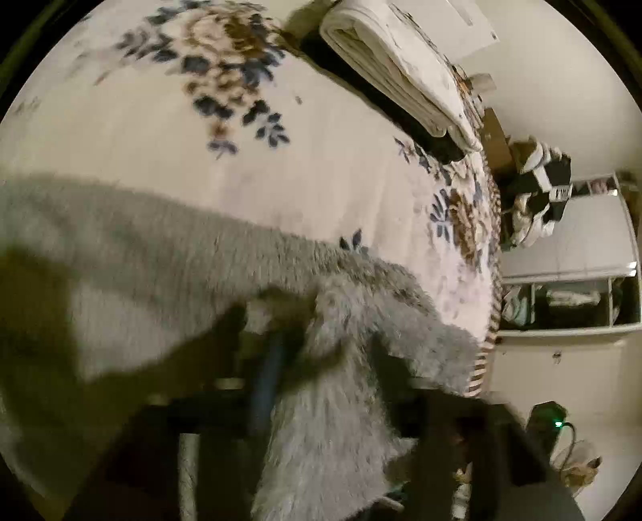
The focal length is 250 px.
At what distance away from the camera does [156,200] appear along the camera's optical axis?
0.351 ft

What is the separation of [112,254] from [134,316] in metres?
0.034

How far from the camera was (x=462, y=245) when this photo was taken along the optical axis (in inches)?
13.84

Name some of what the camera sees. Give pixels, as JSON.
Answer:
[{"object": "pants", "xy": [341, 381]}, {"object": "folded white cloth", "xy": [401, 68]}]

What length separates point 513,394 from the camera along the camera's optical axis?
77.76 inches

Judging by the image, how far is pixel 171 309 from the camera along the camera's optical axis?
0.363 ft

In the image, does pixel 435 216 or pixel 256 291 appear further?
pixel 435 216

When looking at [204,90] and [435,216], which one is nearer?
[204,90]

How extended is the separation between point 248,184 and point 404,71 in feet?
0.681

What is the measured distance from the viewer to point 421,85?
194mm

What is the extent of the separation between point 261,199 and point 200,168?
45 millimetres

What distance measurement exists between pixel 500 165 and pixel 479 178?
1702 millimetres

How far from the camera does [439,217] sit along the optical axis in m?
0.303

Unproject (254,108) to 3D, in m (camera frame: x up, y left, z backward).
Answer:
(0.122, 0.050, -0.145)

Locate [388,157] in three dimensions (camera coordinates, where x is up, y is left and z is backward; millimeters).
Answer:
(127, -72, -237)

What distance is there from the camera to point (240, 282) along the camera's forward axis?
0.132m

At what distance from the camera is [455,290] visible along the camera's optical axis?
0.324 metres

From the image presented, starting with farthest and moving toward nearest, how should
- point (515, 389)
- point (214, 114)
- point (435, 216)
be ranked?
point (515, 389)
point (435, 216)
point (214, 114)
